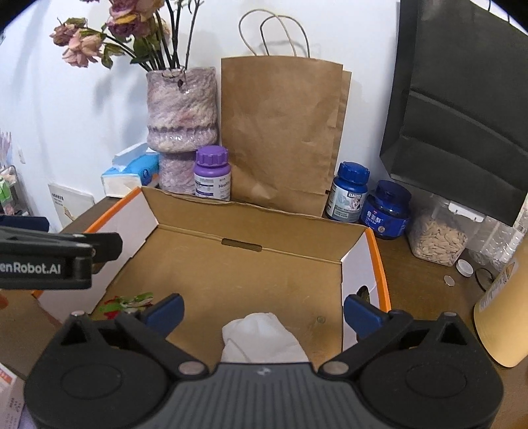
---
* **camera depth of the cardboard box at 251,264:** 32 cm
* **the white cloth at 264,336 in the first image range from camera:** 22 cm
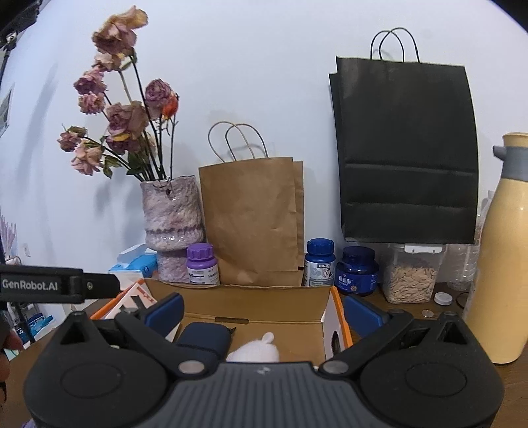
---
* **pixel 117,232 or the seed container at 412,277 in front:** the seed container at 412,277
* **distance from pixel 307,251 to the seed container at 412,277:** 22 cm
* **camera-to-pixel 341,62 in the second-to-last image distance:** 32 cm
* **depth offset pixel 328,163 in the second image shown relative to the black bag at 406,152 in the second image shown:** 14 cm
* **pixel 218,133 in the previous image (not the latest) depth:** 42 cm
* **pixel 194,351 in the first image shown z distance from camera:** 22 cm
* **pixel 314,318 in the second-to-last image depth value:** 26 cm
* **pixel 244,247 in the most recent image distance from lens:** 47 cm
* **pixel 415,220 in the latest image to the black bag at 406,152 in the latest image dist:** 11 cm
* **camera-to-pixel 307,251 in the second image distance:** 51 cm
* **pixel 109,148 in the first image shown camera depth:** 57 cm
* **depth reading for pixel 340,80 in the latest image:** 33 cm
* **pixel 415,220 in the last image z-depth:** 35 cm
